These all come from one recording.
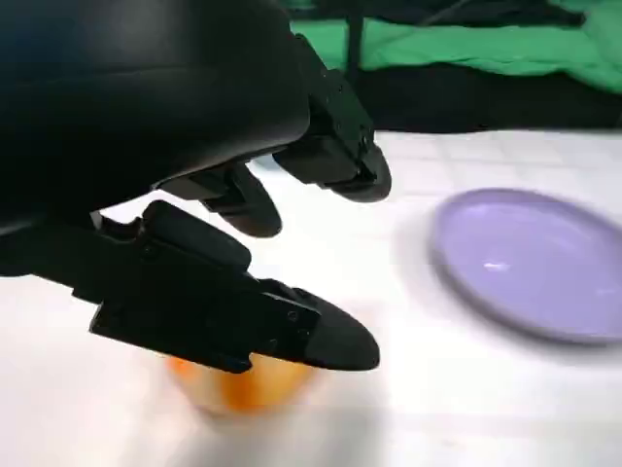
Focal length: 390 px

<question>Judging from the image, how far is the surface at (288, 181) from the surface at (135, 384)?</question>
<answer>Just about 27.0cm.</answer>
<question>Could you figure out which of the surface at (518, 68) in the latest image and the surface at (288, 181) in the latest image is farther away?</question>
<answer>Looks like the surface at (518, 68) in the latest image.</answer>
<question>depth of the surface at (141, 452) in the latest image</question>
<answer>21.6cm, roughly.</answer>
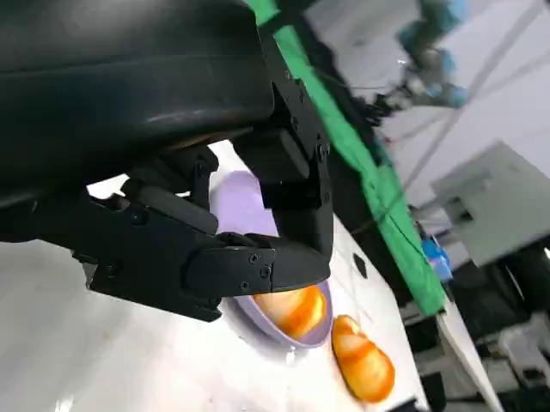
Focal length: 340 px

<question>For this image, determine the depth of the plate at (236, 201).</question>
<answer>That's 36.8cm.</answer>
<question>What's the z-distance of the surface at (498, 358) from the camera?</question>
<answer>Somewhere near 412.5cm.</answer>
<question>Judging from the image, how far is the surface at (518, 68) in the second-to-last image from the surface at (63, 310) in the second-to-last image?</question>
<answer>Roughly 66.1cm in a straight line.</answer>
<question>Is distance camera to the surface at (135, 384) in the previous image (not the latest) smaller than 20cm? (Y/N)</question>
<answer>N</answer>
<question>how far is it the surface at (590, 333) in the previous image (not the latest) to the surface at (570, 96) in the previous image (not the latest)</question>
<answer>Estimated: 46.0cm.</answer>
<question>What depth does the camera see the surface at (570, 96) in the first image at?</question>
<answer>59.4cm or so.</answer>
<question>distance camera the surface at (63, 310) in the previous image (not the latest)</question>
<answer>Around 28.6cm.</answer>
